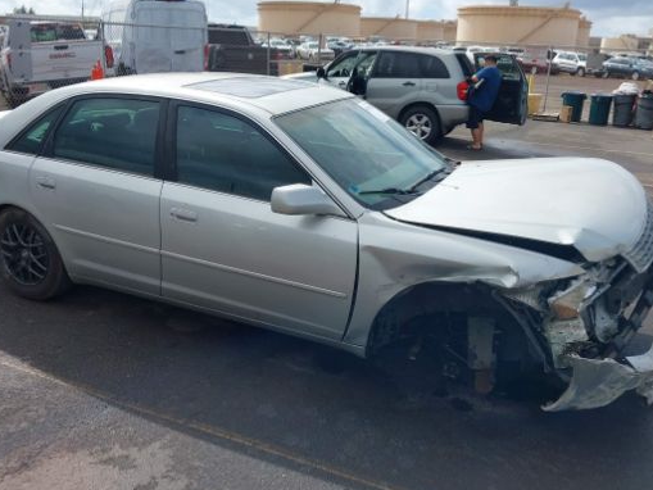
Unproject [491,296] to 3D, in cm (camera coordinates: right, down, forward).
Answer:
(78, 25, 326)

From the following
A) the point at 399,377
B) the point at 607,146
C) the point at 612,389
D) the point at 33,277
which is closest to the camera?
the point at 612,389

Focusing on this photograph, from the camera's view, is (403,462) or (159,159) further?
(159,159)

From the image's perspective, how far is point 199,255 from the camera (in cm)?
384

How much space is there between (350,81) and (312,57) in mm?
26370

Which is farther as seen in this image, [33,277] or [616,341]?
[33,277]

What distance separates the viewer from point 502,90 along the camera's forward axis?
39.0 ft

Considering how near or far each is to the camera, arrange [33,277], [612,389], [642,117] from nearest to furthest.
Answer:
[612,389]
[33,277]
[642,117]

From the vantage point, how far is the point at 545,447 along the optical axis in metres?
3.35

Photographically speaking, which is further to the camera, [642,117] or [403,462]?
[642,117]

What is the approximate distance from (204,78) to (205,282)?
1.47m

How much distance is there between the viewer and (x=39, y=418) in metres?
3.42

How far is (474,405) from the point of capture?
12.0 feet

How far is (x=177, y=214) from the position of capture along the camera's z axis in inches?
152

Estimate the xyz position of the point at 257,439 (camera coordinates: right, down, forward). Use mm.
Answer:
(-334, 935, 3313)

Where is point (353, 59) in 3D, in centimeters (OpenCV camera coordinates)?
(50, -343, 1265)

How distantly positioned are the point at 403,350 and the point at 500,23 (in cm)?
5976

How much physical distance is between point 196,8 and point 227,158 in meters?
12.0

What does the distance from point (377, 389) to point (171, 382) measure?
1138 millimetres

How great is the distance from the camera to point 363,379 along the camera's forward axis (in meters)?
3.88

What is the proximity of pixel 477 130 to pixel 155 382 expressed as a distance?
974 centimetres

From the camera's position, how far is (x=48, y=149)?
435 centimetres

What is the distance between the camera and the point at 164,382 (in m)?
3.79
